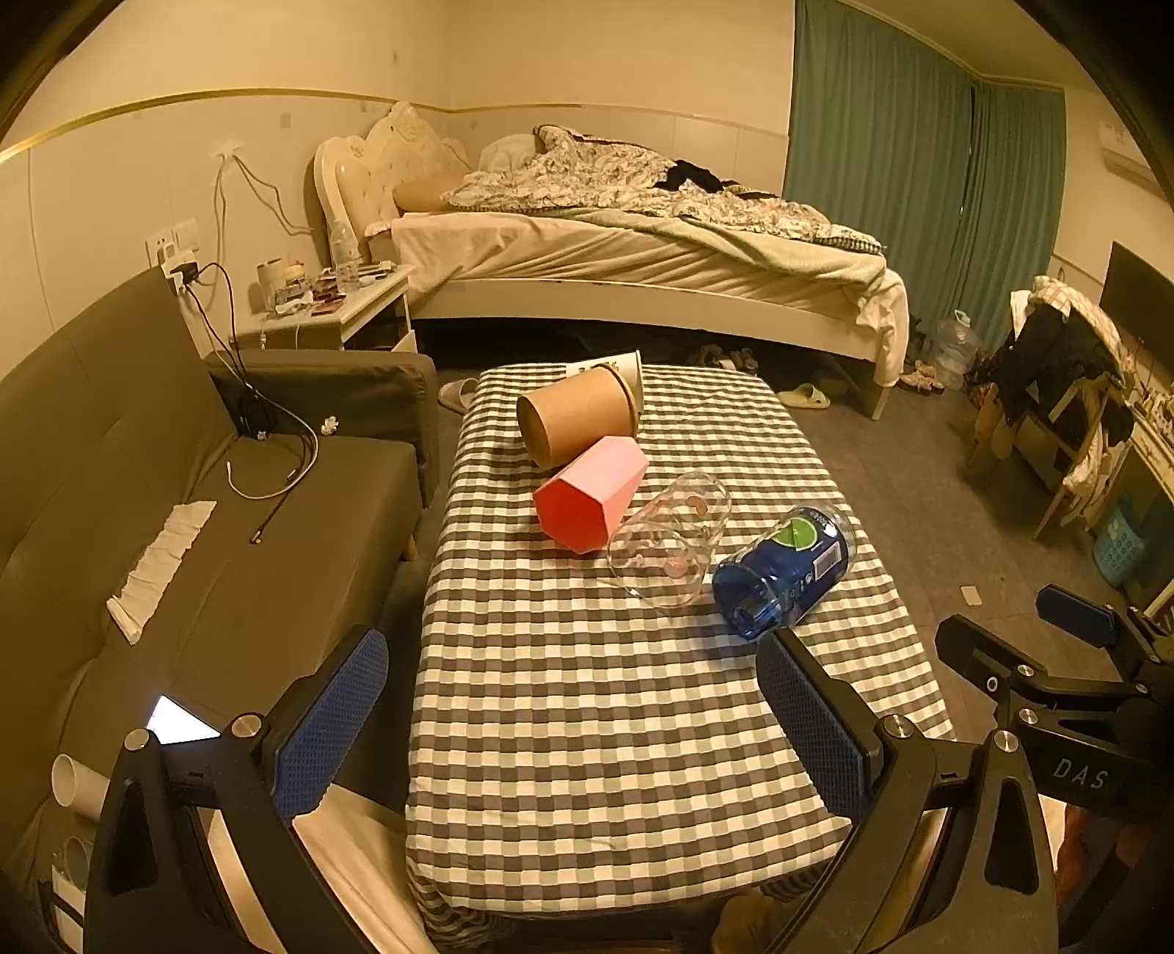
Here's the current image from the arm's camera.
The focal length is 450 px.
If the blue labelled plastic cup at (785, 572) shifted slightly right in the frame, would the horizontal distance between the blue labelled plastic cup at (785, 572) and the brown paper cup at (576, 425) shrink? no
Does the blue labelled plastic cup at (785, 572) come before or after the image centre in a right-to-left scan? before
